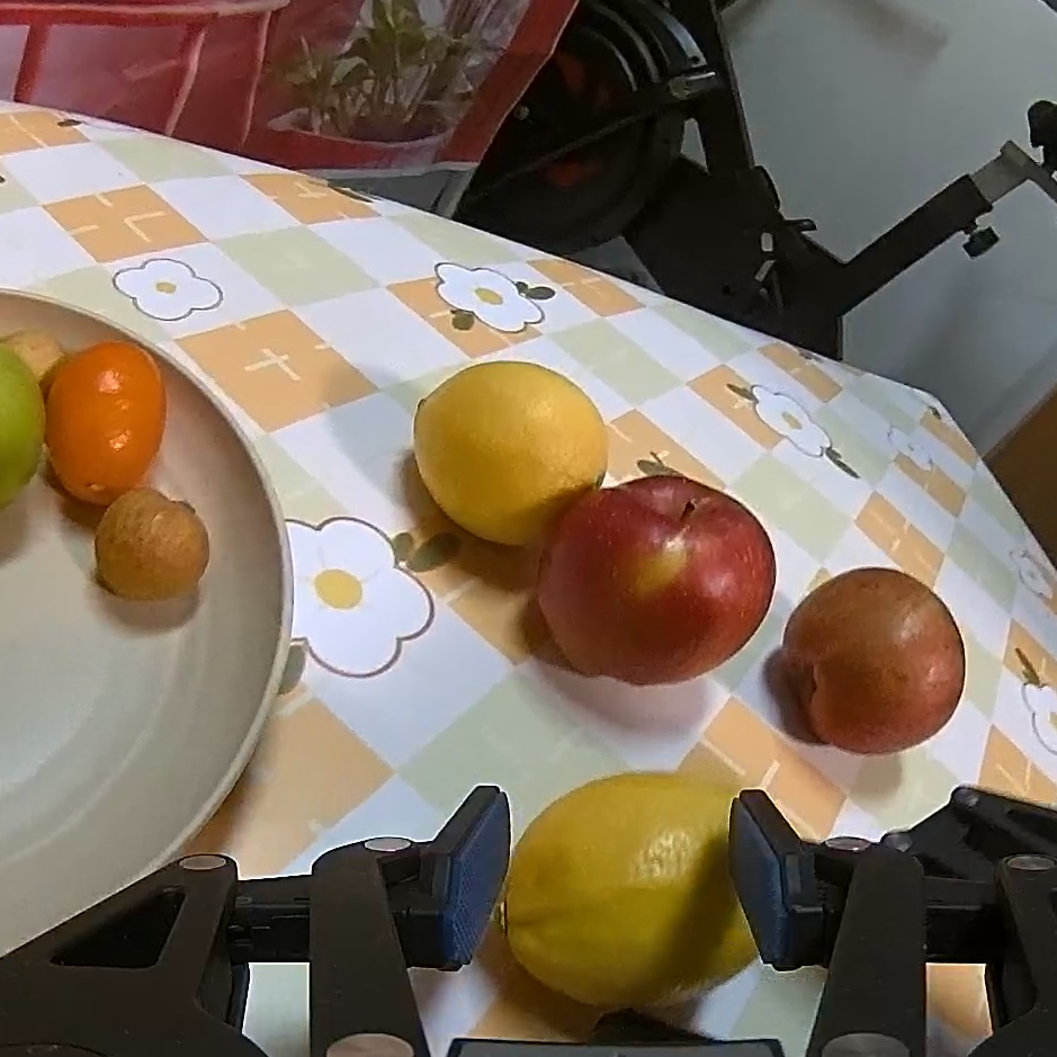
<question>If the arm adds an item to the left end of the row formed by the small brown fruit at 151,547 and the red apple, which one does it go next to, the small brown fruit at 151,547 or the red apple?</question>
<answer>The small brown fruit.</answer>
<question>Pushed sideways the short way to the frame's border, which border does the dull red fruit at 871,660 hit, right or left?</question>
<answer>Right.</answer>
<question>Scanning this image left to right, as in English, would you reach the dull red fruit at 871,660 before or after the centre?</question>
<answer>After.</answer>
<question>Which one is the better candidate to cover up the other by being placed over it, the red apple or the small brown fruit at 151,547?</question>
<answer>The red apple.</answer>
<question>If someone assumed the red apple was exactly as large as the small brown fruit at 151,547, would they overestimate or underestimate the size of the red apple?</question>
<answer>Underestimate.</answer>
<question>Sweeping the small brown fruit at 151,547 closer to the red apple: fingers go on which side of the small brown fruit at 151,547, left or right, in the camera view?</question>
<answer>Left.</answer>
